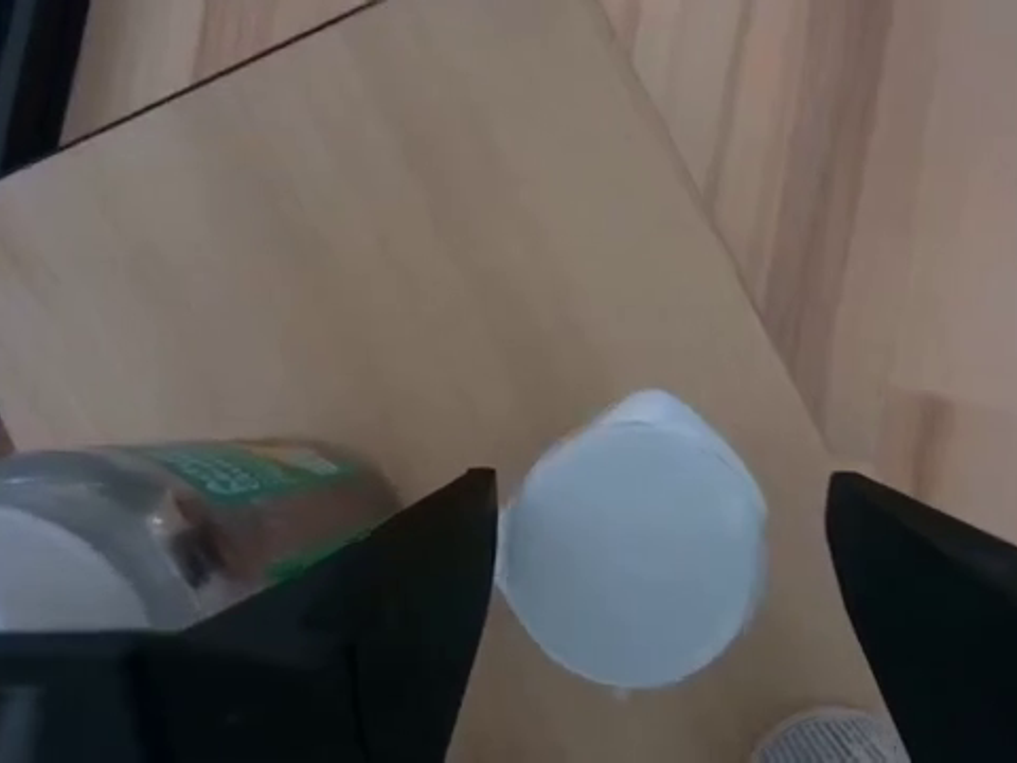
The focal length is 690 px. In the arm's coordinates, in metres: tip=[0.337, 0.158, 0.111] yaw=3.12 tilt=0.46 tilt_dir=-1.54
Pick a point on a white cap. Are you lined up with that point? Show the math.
White cap: at (630, 573)
Spot straight below the gripper: (676, 506)
Gap right in the image: about -0.007 m
Gap up in the image: about -0.009 m
Image right, in the arm's axes = (cos(yaw), sin(yaw)) = (cos(3.12), sin(3.12)) = (-1.000, 0.022)
Image up, in the arm's axes = (-sin(yaw), cos(yaw)) = (-0.022, -1.000)
Move = gap right * image right + gap up * image up = -0.007 * (-1.000, 0.022) + (-0.009) * (-0.022, -1.000) = (0.007, 0.009) m
Target = tip + move = (0.337, 0.158) + (0.007, 0.009) = (0.344, 0.167) m
Length of the move = sqrt(0.007^2 + 0.009^2) = 0.011 m
Lined up (within 0.02 m)? 0.011 < 0.02, so yes
